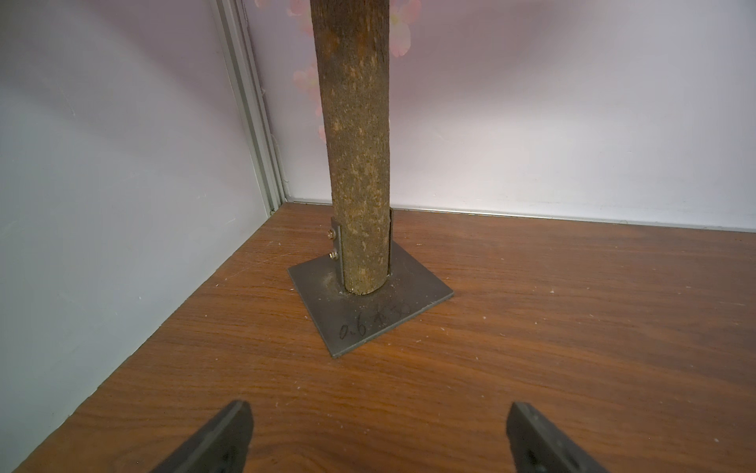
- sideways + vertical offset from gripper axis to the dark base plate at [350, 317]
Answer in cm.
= 2.6 to the left, 8.1 down
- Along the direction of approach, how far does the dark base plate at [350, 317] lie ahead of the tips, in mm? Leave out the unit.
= 136
